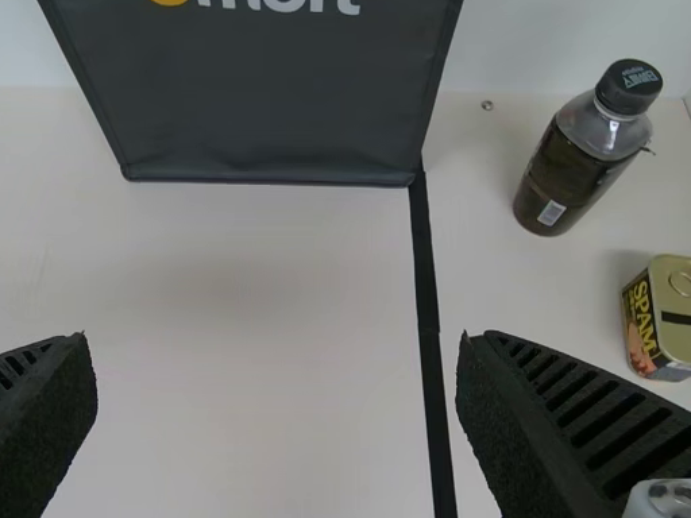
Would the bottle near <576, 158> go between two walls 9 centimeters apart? yep
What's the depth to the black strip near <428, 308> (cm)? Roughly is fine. 48
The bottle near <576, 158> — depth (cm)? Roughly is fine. 43
